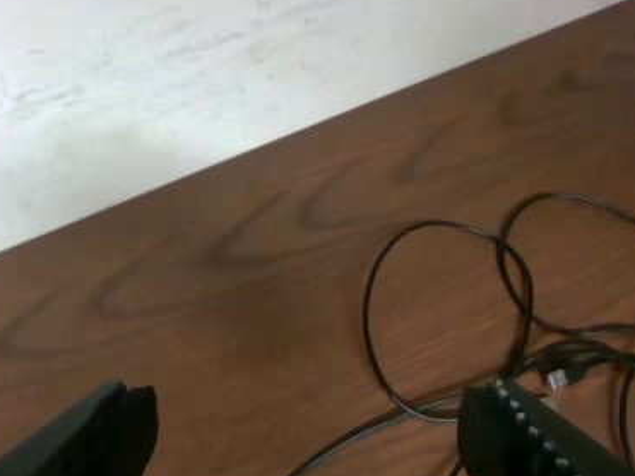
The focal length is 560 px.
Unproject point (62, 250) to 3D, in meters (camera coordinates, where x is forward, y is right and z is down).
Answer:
(0.523, -0.242, 0.012)

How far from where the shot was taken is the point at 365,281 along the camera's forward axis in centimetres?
48.9

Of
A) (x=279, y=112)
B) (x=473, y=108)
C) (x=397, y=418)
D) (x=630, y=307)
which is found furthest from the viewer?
(x=473, y=108)

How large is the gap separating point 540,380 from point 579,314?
0.231 ft

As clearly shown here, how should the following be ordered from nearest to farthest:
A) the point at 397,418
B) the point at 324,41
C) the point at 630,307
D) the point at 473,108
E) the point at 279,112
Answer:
the point at 397,418 → the point at 630,307 → the point at 324,41 → the point at 279,112 → the point at 473,108

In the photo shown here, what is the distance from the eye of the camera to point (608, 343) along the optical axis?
1.467ft

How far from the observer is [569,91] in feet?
1.965

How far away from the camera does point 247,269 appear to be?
0.502m

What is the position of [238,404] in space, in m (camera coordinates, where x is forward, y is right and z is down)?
(0.437, -0.062, 0.129)

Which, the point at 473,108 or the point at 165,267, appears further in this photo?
the point at 473,108

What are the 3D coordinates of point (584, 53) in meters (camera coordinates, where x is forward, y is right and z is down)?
(0.629, 0.305, -0.211)

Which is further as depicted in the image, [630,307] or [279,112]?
[279,112]

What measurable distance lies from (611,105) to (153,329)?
0.513m

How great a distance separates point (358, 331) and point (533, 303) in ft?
0.485

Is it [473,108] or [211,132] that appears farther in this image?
[473,108]

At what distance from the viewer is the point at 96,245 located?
0.525m

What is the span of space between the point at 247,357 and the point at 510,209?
275mm

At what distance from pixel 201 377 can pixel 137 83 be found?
0.811ft

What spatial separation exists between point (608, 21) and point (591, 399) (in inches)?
18.39

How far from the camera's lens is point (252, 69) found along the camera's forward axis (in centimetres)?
49.9

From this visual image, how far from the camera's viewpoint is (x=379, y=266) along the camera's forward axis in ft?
1.627

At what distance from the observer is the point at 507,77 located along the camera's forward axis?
61.4cm

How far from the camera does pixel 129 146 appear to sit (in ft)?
1.644
